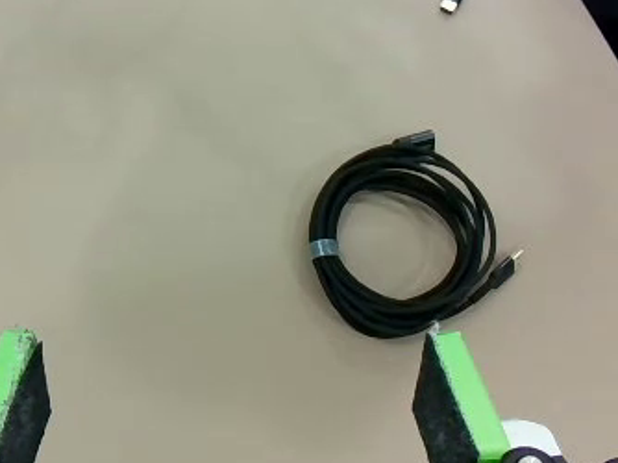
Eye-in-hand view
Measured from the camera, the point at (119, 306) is 16 inches away.
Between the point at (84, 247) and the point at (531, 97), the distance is 15 inches.
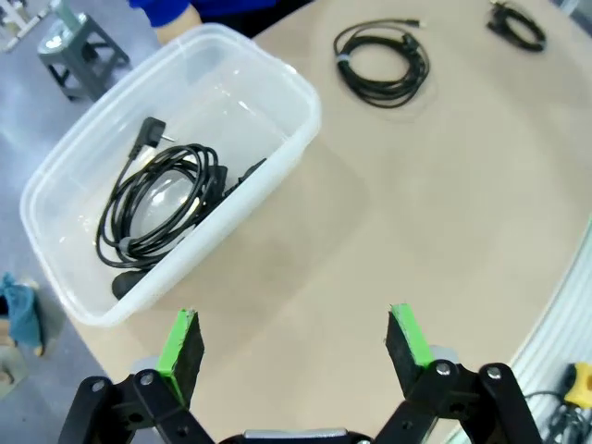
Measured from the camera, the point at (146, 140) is 15 inches away.
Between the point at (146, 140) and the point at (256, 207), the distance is 7 inches.
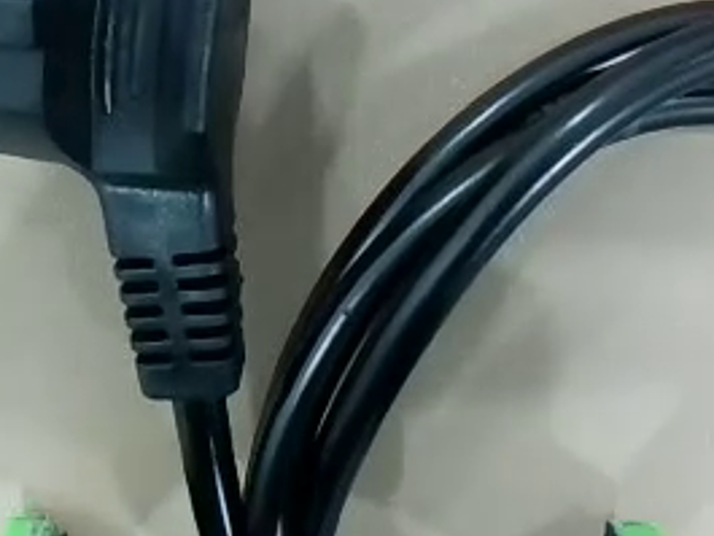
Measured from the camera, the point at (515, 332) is 5 inches away.
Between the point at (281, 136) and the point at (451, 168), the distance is 1 inch.
